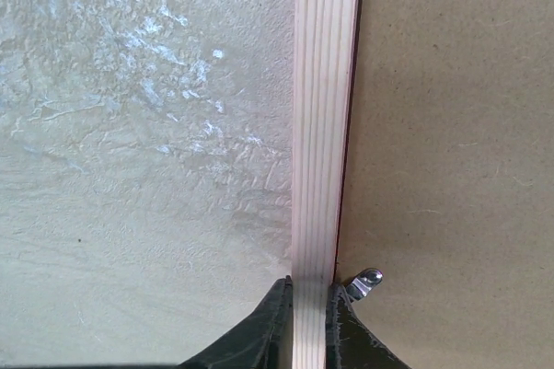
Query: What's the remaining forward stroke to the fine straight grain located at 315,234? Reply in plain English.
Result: In the gripper's forward direction, the gap from the tips to the fine straight grain located at 315,234 measures 0.007 meters.
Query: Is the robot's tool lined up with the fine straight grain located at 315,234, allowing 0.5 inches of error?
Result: No
